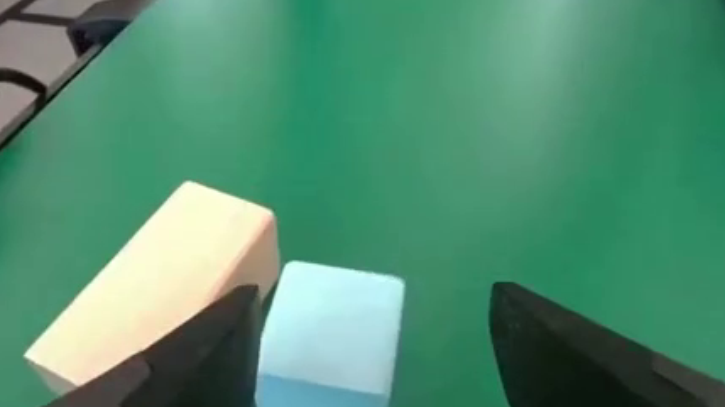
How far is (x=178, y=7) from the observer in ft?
0.943

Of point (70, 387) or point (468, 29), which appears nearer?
point (70, 387)

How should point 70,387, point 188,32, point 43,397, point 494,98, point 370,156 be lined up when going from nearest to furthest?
point 70,387
point 43,397
point 370,156
point 494,98
point 188,32

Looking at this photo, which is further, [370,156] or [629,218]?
[370,156]

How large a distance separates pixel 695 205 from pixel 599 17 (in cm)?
13.3

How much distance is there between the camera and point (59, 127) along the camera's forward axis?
21.4 cm

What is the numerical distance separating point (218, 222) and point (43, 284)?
0.221 feet

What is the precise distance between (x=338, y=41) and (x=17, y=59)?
1861 millimetres

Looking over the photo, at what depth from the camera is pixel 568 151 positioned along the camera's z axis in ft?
0.692

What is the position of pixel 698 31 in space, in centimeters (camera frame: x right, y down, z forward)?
(16.2, -8.3, 27.5)

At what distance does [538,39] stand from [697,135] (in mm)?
86

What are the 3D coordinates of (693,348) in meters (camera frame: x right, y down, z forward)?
(0.089, 0.039, 0.152)

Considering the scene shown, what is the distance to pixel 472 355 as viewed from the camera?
0.149 metres

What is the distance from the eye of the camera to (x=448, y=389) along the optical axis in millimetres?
142

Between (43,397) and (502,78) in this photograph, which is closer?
(43,397)

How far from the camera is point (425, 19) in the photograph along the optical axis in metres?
0.283

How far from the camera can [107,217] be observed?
18.0 centimetres

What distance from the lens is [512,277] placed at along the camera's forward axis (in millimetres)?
168

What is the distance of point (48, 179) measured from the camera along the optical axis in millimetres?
192

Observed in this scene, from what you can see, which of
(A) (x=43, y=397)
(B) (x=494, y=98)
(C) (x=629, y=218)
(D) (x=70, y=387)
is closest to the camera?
(D) (x=70, y=387)

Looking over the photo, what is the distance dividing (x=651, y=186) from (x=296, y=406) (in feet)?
0.486

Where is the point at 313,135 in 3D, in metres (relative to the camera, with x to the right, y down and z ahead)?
(-0.020, -0.027, 0.214)

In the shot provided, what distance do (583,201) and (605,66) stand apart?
93mm
